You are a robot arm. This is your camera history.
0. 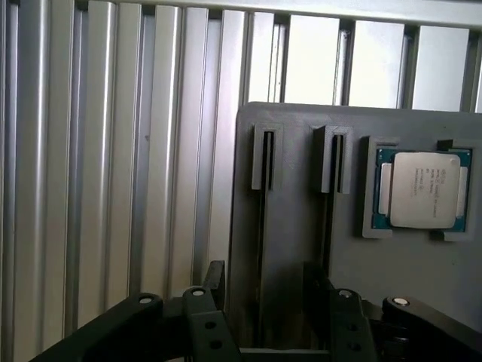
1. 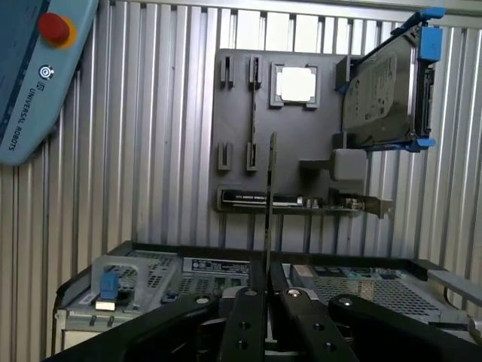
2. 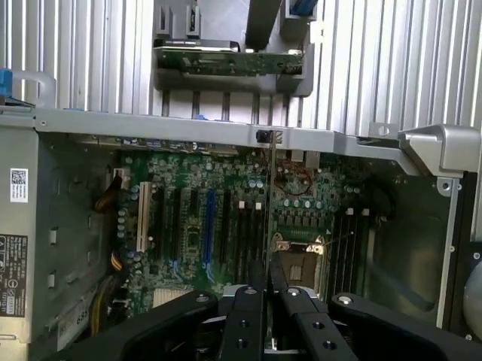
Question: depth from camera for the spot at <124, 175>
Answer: 35.4 cm

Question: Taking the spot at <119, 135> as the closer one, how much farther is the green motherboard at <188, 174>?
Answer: 15.5 cm

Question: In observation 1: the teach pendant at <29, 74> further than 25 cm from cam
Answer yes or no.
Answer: Yes

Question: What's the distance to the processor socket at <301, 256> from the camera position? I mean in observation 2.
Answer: 38.5 cm

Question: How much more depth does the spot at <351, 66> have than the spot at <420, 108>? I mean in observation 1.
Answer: 11.5 cm

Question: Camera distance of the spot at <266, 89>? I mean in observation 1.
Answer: 39.1 cm

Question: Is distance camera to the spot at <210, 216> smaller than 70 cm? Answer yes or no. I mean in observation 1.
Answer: Yes

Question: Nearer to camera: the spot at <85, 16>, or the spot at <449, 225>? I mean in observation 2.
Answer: The spot at <449, 225>

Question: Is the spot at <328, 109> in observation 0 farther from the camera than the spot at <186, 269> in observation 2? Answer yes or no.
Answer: No

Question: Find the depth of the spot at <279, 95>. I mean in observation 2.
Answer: 39.3 cm

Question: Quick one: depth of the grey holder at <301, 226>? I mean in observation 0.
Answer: 17.8 cm

